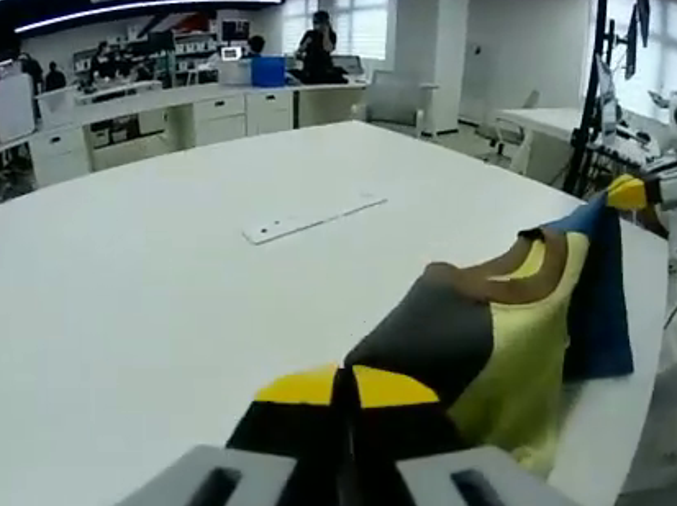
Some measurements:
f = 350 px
Comparing the point at <204, 290> and the point at <149, 179>, the smaller distance from the camera belongs to the point at <204, 290>.
Measured from the camera, the point at <489, 48> is 405.5 centimetres away.
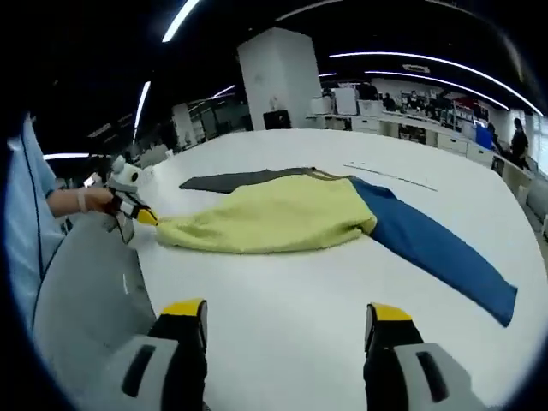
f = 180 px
Comparing the point at <416, 300> and the point at <190, 198>, the smaller distance from the camera belongs to the point at <416, 300>.
Measured from the camera, the point at <324, 260> is 23.3 centimetres away.
